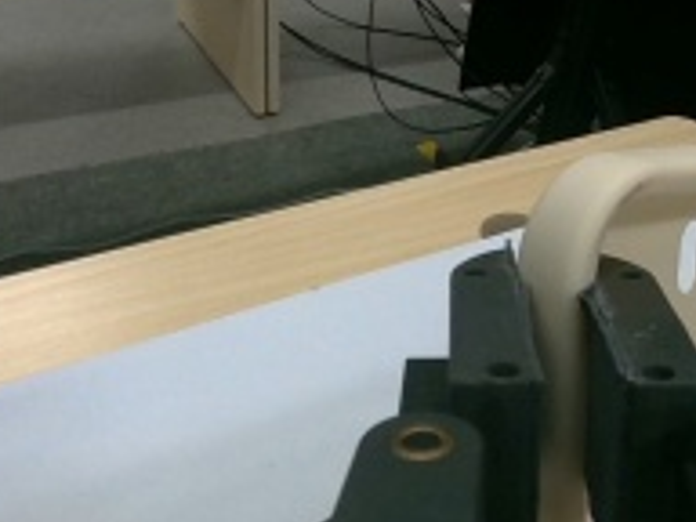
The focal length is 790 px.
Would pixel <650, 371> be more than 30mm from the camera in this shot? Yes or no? Yes
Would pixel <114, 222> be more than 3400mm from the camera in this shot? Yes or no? No
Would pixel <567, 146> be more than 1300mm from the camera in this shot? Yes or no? No
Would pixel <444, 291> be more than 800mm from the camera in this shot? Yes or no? No
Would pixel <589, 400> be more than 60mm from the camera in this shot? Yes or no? Yes
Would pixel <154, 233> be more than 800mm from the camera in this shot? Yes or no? Yes
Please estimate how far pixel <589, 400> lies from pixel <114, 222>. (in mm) About 1529mm
